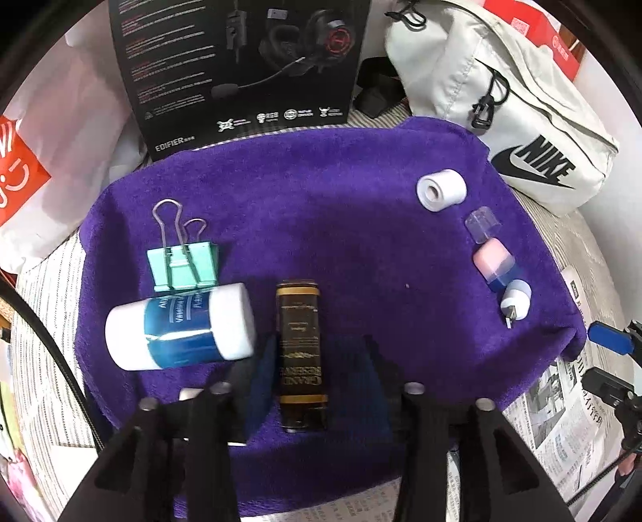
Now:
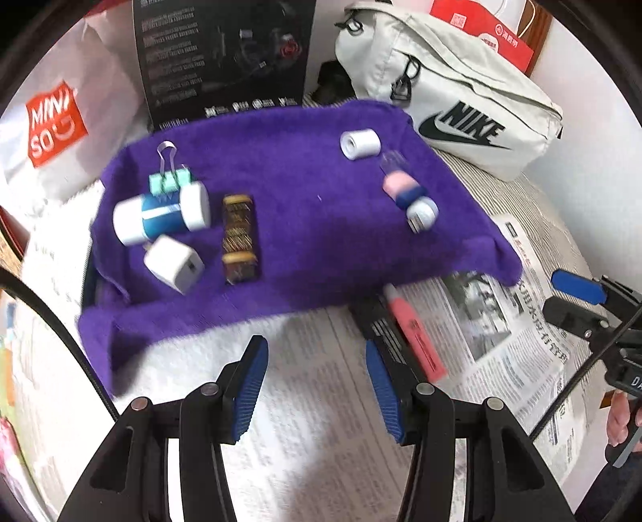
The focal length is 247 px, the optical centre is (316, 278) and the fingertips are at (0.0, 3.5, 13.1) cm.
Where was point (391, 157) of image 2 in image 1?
[482, 216]
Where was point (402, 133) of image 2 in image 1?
[482, 173]
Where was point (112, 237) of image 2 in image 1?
[110, 361]
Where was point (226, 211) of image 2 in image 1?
[280, 315]
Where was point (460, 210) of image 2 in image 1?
[545, 286]
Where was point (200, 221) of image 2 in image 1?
[244, 348]
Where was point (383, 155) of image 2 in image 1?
[473, 213]
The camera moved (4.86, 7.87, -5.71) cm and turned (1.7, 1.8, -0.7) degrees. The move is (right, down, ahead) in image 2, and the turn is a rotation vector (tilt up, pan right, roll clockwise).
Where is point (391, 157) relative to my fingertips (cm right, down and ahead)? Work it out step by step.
Match in image 1: (482, 216)
Lens distortion: too large to triangulate
Estimated depth ≈ 21.6 cm
Right of the camera ≈ 7.4 cm
Down from the camera ≈ -12.0 cm
From the fingertips = (right, down, depth) − fingertips = (7.4, -12.0, 21.6) − (0.0, 3.5, 13.1) = (7.4, -15.5, 8.5) cm
Between the fingers? no
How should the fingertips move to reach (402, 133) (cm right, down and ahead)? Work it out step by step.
Match in image 1: (482, 173)
Lens distortion: too large to triangulate
Estimated depth ≈ 24.0 cm
Right of the camera ≈ 10.0 cm
Down from the camera ≈ -17.0 cm
From the fingertips = (right, down, depth) − fingertips = (10.0, -17.0, 24.0) − (0.0, 3.5, 13.1) = (10.0, -20.5, 10.9) cm
Between the fingers? no
